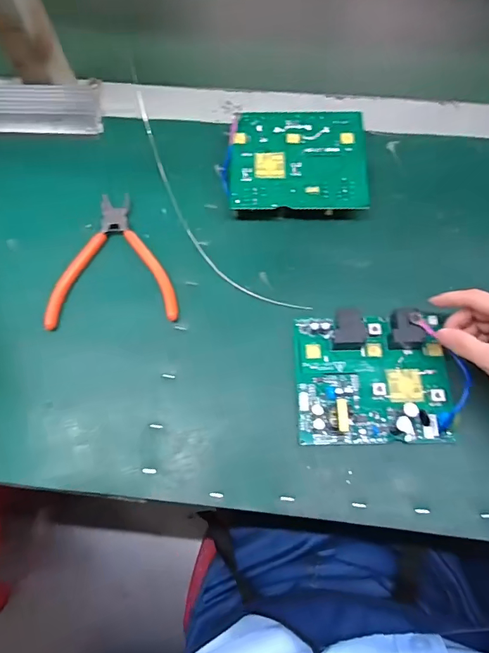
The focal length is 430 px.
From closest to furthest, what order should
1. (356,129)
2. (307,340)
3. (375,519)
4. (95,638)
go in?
(375,519), (307,340), (356,129), (95,638)

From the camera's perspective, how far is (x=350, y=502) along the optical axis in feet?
1.11

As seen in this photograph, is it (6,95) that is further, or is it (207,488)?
(6,95)

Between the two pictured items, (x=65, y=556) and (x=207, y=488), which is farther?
(x=65, y=556)

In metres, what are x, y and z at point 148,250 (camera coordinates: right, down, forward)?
(-0.094, -0.074, 0.423)

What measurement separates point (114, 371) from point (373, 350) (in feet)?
0.77

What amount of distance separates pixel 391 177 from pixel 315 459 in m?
0.30

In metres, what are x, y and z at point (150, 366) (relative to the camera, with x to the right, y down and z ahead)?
(-0.085, 0.036, 0.385)

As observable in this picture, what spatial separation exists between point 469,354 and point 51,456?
35.2 centimetres

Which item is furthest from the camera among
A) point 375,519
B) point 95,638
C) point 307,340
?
point 95,638

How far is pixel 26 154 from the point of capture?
0.48 m

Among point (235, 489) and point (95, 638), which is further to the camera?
point (95, 638)

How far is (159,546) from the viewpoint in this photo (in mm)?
1096

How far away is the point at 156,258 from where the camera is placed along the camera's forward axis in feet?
1.38

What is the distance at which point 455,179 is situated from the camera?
0.44 meters

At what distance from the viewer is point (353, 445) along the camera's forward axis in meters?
0.35

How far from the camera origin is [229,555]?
1.493ft

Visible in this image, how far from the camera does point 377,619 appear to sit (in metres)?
0.26

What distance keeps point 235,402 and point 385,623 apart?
19.2 centimetres

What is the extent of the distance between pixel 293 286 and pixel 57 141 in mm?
313

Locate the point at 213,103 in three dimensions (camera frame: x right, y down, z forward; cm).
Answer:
(-3.4, -24.8, 49.1)

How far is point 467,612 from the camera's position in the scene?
43.2cm

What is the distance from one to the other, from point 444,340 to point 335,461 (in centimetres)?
13.3
